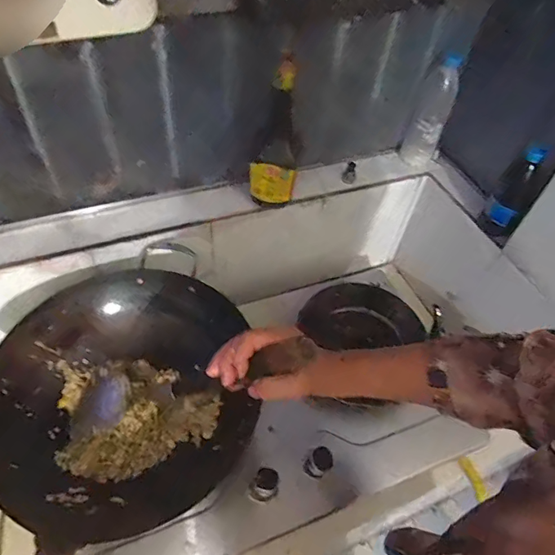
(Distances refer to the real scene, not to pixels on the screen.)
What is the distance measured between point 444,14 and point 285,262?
542 mm

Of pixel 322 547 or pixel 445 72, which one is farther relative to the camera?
pixel 322 547

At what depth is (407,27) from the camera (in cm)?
67.3

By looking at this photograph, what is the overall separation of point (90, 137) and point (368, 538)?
3.972ft

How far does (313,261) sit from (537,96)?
0.620m

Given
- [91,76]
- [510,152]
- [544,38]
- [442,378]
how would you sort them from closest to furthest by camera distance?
1. [442,378]
2. [91,76]
3. [544,38]
4. [510,152]

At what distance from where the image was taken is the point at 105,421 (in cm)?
64.7

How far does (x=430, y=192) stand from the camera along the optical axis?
86.1cm

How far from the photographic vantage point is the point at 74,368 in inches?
27.65

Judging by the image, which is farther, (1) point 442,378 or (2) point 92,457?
(2) point 92,457

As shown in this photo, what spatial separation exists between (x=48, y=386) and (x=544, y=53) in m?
1.041

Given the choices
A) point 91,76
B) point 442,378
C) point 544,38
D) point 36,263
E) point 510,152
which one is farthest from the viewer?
point 510,152

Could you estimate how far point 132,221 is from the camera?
0.791 m

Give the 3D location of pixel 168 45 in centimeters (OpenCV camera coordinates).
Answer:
(-14.9, -31.6, 60.2)

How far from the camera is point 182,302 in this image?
735mm

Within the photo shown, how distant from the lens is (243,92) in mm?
686

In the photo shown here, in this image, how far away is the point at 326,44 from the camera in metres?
0.693

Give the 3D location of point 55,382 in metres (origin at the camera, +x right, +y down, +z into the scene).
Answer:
(-0.334, 0.157, 0.681)

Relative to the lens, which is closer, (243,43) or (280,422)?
(243,43)

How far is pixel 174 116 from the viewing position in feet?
2.258

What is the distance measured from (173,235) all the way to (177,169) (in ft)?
0.371

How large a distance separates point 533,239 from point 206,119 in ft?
1.843

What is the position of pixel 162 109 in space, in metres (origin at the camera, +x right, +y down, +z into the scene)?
(-0.175, -0.256, 0.675)
